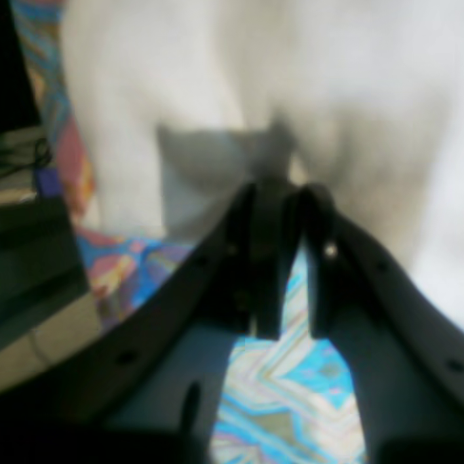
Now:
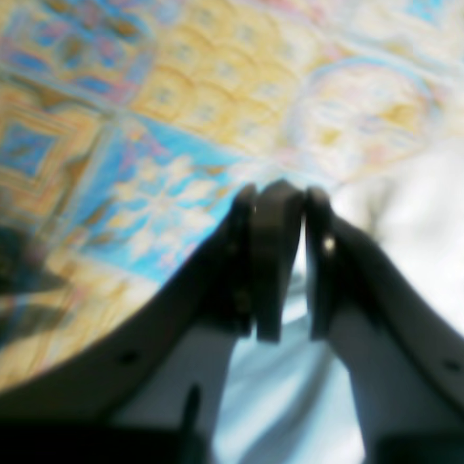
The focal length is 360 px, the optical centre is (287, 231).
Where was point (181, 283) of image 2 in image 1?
on the gripper
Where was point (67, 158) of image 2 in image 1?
out of view
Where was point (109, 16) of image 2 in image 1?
out of view
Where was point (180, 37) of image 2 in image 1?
out of view
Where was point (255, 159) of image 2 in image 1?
out of view
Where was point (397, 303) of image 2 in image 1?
on the gripper
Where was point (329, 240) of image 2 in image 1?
on the gripper
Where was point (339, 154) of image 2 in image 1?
out of view
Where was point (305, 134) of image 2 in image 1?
out of view
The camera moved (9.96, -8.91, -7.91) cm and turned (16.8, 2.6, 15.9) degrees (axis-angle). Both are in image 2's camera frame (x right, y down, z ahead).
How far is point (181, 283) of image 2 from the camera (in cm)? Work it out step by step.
Same point in image 1: it moves with the camera, so can't triangulate
Depth ≈ 7.7 cm
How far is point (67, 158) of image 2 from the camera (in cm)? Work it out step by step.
Same point in image 1: out of view, so can't triangulate
Depth ≈ 21.5 cm
